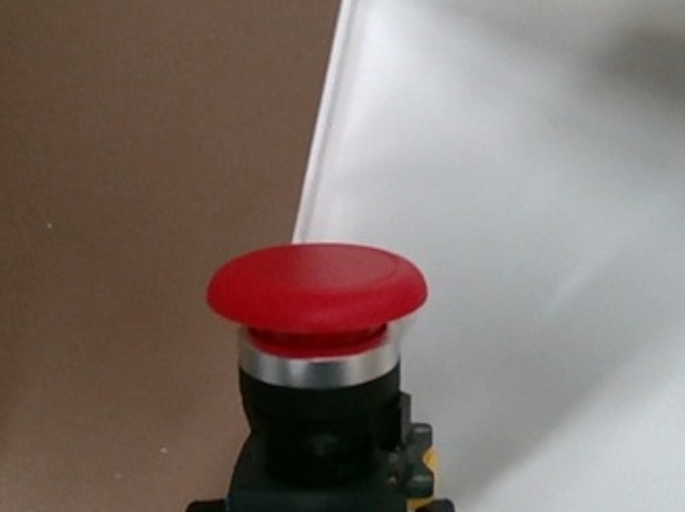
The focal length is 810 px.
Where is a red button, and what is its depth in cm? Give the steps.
Location: (310, 299)
Edge pixels: (208, 299), (424, 299)
Span in the image = 424 - 208 = 216 px
True span ≈ 3.7 cm
Depth = focal length × true span / span in the image = 810 × 3.7 / 216 = 13.9 cm
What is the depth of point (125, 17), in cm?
31.4
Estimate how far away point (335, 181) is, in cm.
28.1
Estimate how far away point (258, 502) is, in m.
0.139
